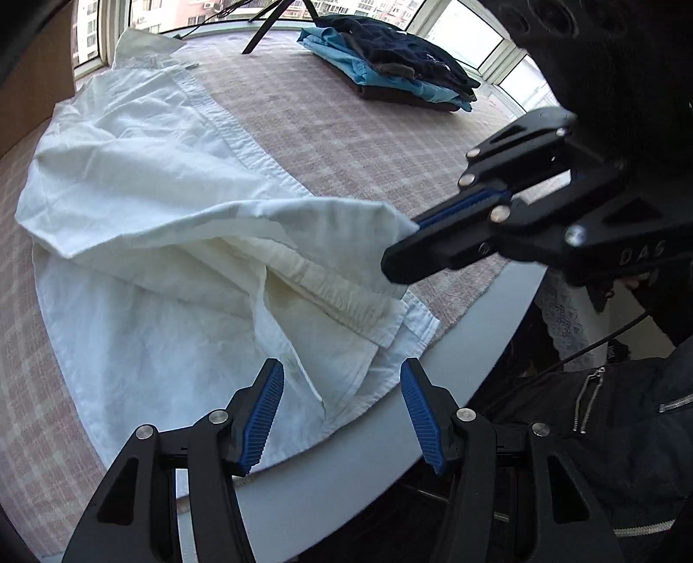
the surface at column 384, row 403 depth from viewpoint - 0.191 meters.
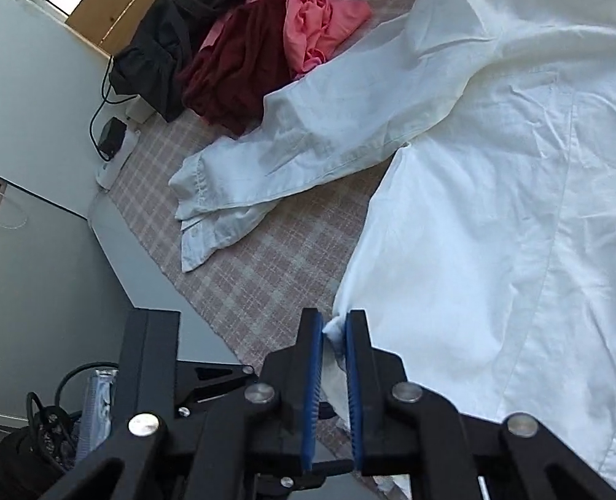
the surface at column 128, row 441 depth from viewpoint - 0.067 meters.
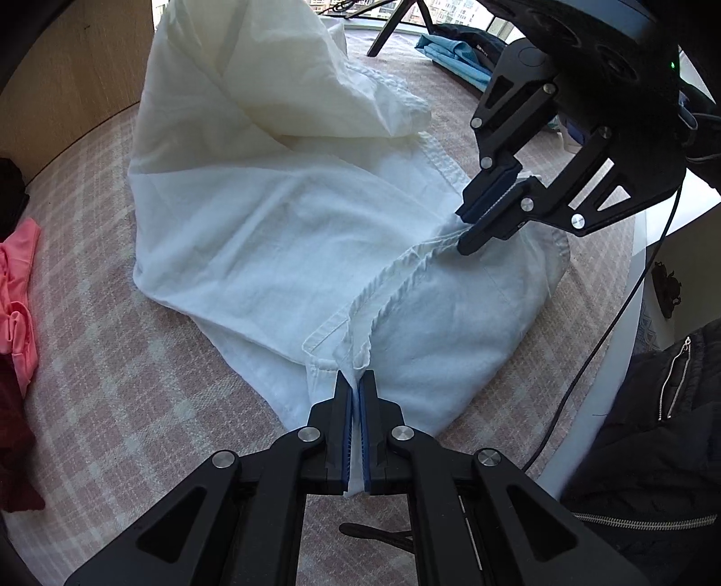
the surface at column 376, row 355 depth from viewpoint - 0.123 meters.
